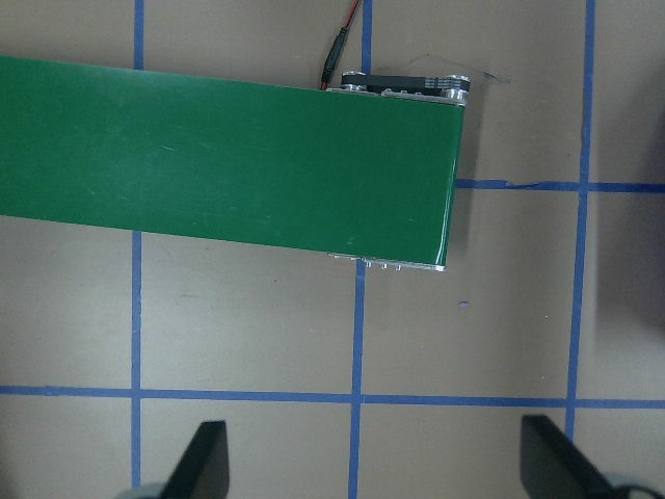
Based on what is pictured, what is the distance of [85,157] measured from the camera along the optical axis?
1.471 feet

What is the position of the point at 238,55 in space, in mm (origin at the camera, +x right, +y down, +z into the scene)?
(-107, -204, 513)

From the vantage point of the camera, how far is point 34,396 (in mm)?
536

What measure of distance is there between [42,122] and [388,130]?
324mm

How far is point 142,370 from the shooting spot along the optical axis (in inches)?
21.03

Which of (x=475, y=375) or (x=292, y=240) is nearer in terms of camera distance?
(x=292, y=240)

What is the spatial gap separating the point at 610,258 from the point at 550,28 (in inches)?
10.13

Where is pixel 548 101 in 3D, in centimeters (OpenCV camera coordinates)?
(22.6, -15.7, 51.7)

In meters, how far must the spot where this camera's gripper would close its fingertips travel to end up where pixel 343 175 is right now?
0.32

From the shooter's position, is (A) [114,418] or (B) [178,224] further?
(A) [114,418]

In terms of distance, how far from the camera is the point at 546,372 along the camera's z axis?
535mm

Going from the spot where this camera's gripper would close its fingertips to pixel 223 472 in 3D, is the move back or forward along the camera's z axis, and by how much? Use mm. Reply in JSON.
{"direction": "back", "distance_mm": 18}

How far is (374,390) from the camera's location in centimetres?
53.6

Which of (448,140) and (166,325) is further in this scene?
(166,325)

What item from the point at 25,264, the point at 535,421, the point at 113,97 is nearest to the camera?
the point at 535,421

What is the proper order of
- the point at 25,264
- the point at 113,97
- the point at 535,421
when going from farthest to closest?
the point at 25,264
the point at 113,97
the point at 535,421

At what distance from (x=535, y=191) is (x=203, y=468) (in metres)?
0.49

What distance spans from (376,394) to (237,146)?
30.6 cm

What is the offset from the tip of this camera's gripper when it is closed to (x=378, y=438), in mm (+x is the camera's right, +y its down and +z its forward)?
(34, 156, 380)

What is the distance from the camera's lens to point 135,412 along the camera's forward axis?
0.54 meters

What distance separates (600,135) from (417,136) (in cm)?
22.2

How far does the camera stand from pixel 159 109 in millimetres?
448

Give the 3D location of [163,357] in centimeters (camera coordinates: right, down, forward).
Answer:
(-19.5, 12.3, 53.3)

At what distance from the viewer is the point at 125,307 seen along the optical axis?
1.737ft

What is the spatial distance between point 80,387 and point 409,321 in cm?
37.5

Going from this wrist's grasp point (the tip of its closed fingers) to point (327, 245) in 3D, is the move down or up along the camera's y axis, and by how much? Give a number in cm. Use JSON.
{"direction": "up", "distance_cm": 6.1}

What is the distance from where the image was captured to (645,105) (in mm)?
517
